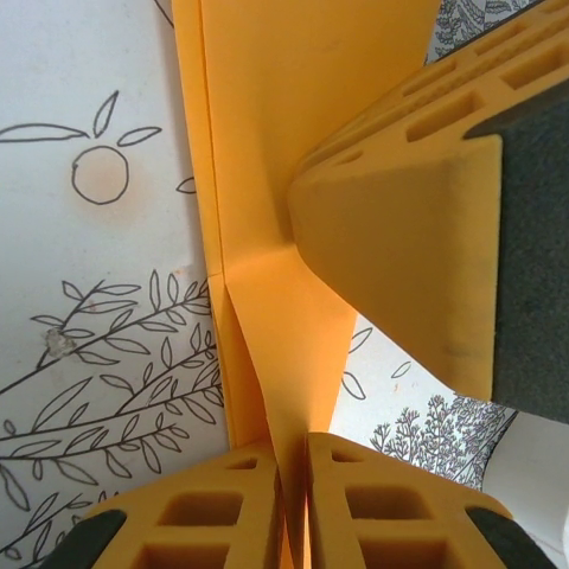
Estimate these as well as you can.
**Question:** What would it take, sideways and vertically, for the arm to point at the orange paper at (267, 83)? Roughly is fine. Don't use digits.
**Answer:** Left: zero centimetres, up: seven centimetres.

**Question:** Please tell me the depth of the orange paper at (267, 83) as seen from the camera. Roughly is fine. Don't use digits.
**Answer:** Eight centimetres.

